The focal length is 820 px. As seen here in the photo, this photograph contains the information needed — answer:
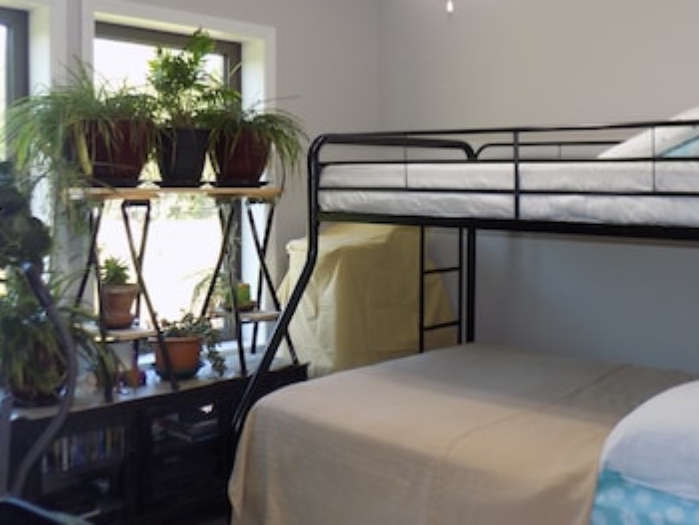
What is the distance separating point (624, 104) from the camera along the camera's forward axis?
10.7ft

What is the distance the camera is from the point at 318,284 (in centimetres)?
353

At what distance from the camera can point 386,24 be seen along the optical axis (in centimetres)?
419

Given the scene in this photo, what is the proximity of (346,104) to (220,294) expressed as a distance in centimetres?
117

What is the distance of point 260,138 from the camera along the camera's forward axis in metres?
3.17

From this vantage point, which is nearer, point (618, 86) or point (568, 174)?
point (568, 174)

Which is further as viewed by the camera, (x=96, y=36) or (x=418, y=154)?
(x=418, y=154)

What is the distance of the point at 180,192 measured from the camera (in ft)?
10.1

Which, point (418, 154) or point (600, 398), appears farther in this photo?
point (418, 154)

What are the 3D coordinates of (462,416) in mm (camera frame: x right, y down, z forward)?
(342, 461, 2473)

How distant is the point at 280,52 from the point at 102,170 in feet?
4.02

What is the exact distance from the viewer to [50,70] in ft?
10.4

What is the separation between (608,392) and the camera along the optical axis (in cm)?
270

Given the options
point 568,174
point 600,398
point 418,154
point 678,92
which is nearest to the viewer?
point 568,174

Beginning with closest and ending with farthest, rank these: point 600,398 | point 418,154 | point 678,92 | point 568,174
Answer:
point 568,174 → point 600,398 → point 678,92 → point 418,154

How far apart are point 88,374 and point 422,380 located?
1.18 meters

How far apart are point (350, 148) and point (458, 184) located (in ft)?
5.54

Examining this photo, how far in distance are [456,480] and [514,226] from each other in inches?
28.8

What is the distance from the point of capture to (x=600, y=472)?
6.46 ft

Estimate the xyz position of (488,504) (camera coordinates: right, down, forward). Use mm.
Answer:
(353, 609, 2080)

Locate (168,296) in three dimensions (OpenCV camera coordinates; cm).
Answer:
(-75, 14, 364)

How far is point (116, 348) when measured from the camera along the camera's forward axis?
3.35 meters

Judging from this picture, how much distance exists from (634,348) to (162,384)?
6.07 ft
